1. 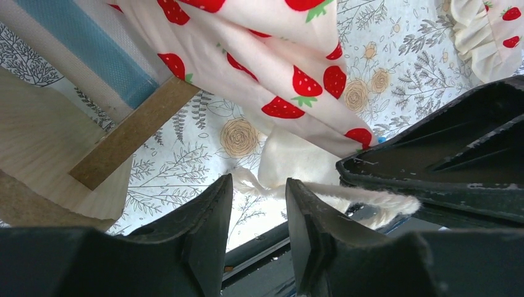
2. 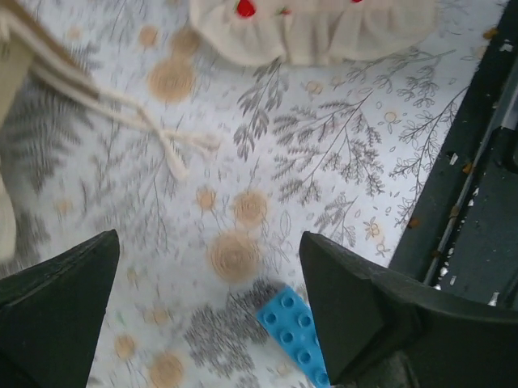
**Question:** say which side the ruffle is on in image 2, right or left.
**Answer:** Right

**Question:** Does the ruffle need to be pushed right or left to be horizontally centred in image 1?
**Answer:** Left

